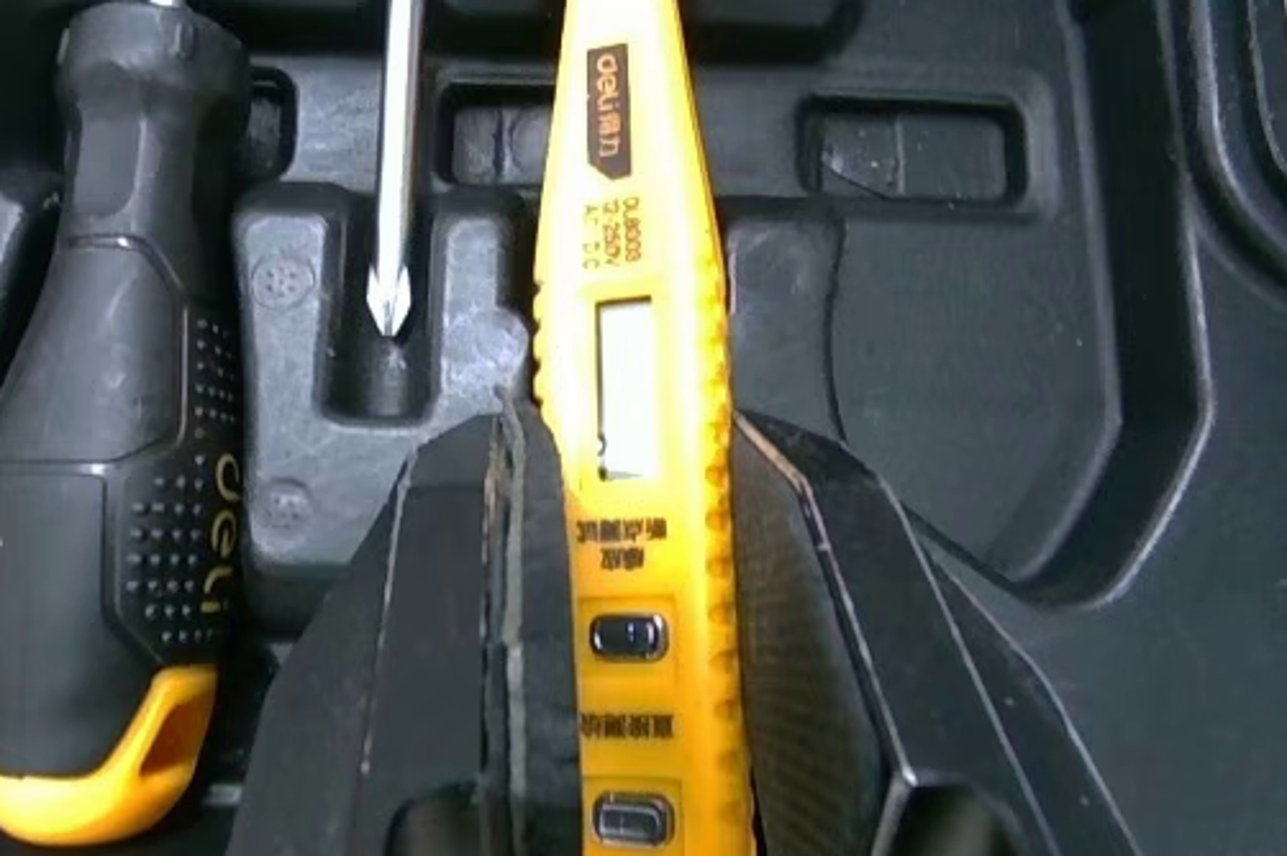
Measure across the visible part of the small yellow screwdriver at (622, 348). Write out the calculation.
Actual size: about 1.8 cm
Edge pixels: (537, 353), (724, 343)
Size in pixels = sqrt((724 - 537)^2 + (353 - 343)^2) = 187 px
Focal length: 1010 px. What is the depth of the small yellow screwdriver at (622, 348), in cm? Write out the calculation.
Depth = focal length * actual size / size in pixels = 1010 * 1.8 / 187 = 9.7 cm
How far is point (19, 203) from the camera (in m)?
0.109
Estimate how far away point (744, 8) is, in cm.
11.6
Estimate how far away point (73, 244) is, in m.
0.101
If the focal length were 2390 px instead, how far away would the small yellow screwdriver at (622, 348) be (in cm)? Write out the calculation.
Depth = focal length * actual size / size in pixels = 2390 * 1.8 / 187 = 23.0 cm
